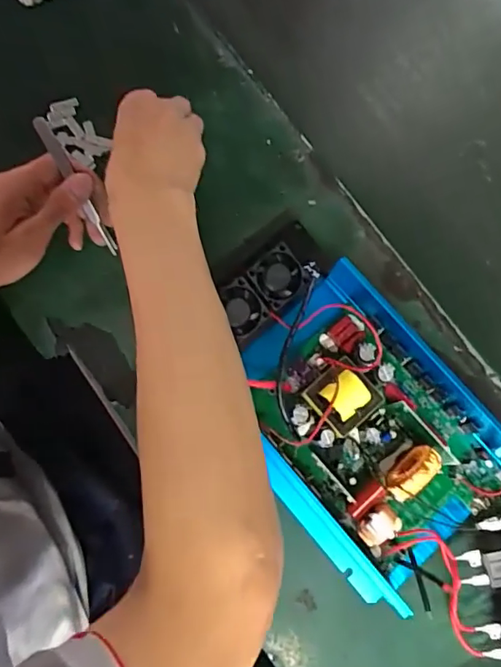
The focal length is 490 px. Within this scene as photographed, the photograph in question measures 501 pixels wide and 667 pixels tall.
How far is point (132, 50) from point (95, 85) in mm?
63

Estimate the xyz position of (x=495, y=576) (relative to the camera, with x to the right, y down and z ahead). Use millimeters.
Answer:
(182, 180, 365)

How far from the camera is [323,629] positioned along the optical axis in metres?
0.38

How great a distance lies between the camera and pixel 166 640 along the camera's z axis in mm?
204

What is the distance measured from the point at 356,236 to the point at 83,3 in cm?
35.0

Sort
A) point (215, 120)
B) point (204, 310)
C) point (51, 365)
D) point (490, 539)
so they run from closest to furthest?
point (204, 310) < point (490, 539) < point (215, 120) < point (51, 365)

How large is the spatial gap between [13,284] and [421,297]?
13.60 inches

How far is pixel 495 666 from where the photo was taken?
1.224ft

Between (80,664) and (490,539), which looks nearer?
(80,664)

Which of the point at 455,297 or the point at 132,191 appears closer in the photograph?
the point at 132,191

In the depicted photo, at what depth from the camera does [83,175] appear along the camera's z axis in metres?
0.37

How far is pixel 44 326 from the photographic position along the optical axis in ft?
1.32

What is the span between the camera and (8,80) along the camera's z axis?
0.54 meters

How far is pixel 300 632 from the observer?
374 mm

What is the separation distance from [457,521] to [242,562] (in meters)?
0.23

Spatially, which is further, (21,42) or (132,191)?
(21,42)

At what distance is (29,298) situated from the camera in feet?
1.32

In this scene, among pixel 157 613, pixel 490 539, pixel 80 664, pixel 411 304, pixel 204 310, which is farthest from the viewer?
pixel 411 304

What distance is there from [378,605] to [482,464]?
138 millimetres

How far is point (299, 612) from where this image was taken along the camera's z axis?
1.234ft

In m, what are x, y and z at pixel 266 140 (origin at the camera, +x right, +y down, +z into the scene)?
(0.015, -0.184, 0.470)

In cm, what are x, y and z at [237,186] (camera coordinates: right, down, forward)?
(-1.2, -13.8, 46.4)

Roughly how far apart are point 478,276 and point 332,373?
0.20 metres
